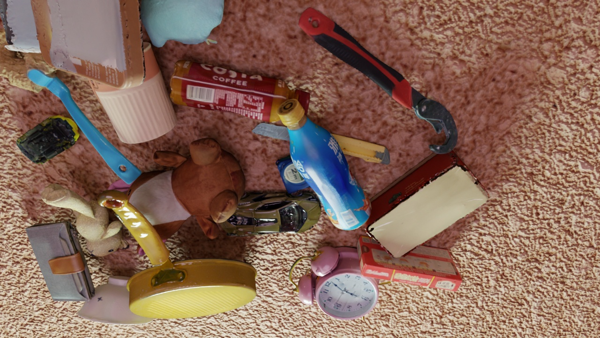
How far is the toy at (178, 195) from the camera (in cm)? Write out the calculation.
Opposite edges: (126, 192), (244, 192)
True size: about 16.7 cm
Size in the image = 244 - 126 = 118 px
Focal length: about 430 px
Depth = focal length * true size / size in the image = 430 * 16.7 / 118 = 60.9 cm
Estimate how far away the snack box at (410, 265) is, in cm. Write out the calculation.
Opposite edges: (358, 255), (458, 271)
True size: about 15.9 cm
Size in the image = sqrt((458 - 358)^2 + (271 - 255)^2) = 101 px
Depth = focal length * true size / size in the image = 430 * 15.9 / 101 = 67.7 cm
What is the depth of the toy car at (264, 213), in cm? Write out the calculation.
Opposite edges: (220, 223), (317, 222)
True size: about 14.8 cm
Size in the image = sqrt((317 - 220)^2 + (223 - 222)^2) = 97 px
Depth = focal length * true size / size in the image = 430 * 14.8 / 97 = 65.6 cm
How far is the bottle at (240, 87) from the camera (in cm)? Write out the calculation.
Opposite edges: (170, 79), (308, 107)
True size: about 18.3 cm
Size in the image = sqrt((308 - 170)^2 + (107 - 79)^2) = 141 px
Depth = focal length * true size / size in the image = 430 * 18.3 / 141 = 55.8 cm
